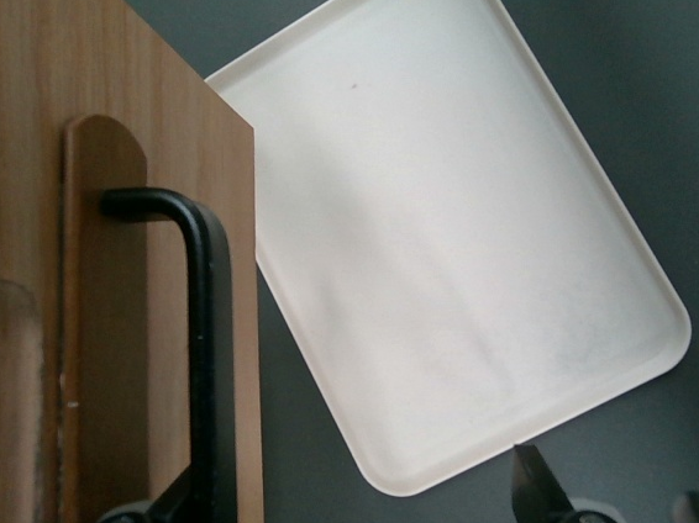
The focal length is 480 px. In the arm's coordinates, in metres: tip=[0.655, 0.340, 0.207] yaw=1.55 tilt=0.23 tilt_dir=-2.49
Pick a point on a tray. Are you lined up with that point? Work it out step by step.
Tray: pixel (453, 241)
Going straight down, the gripper lands at: (427, 371)
Gap right in the image ≈ 0.023 m
Gap up in the image ≈ 0.101 m
Image right, in the arm's axes = (cos(yaw), sin(yaw)) = (cos(1.55), sin(1.55)) = (0.021, 1.000)
Image up, in the arm's axes = (-sin(yaw), cos(yaw)) = (-1.000, 0.021)
Move = gap right × image right + gap up × image up = 0.023 × (0.021, 1.000) + 0.101 × (-1.000, 0.021) = (-0.101, 0.025) m
Target = tip + move = (0.655, 0.340) + (-0.101, 0.025) = (0.554, 0.365) m
Distance to move = √((-0.101)² + 0.025²) = 0.104 m
Lined up (within 0.02 m)? 0.104 ≥ 0.02, so no
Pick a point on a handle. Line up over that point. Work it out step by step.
Handle: pixel (209, 363)
Going straight down, the gripper lands at: (427, 371)
Gap right in the image ≈ -0.032 m
Gap up in the image ≈ 0.033 m
Image right, in the arm's axes = (cos(yaw), sin(yaw)) = (cos(1.55), sin(1.55)) = (0.021, 1.000)
Image up, in the arm's axes = (-sin(yaw), cos(yaw)) = (-1.000, 0.021)
Move = gap right × image right + gap up × image up = -0.032 × (0.021, 1.000) + 0.033 × (-1.000, 0.021) = (-0.034, -0.031) m
Target = tip + move = (0.655, 0.340) + (-0.034, -0.031) = (0.621, 0.309) m
Distance to move = √((-0.034)² + (-0.031)²) = 0.046 m
Lined up already (within 0.02 m)? 0.046 ≥ 0.02, so no
